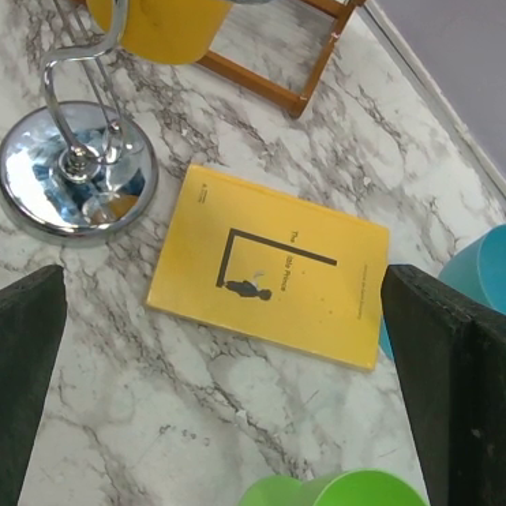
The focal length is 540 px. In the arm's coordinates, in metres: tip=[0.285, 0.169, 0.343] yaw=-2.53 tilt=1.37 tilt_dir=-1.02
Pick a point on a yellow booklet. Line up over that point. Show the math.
Yellow booklet: pixel (263, 263)
Spot straight below the gripper: (128, 413)
Gap right in the picture ≈ 0.112 m
Gap up in the picture ≈ 0.132 m
Picture right, in the arm's axes = (cos(yaw), sin(yaw)) = (cos(-2.53), sin(-2.53)) = (-0.819, -0.574)
Picture up, in the arm's axes = (-sin(yaw), cos(yaw)) = (0.574, -0.819)
Move = gap right · picture right + gap up · picture up = 0.112 · (-0.819, -0.574) + 0.132 · (0.574, -0.819) = (-0.016, -0.172) m
New position = tip + move = (0.285, 0.169) + (-0.016, -0.172) = (0.269, -0.003) m
Distance to move = √((-0.016)² + (-0.172)²) = 0.173 m
Lined up to begin with (within 0.02 m)? 0.173 ≥ 0.02, so no
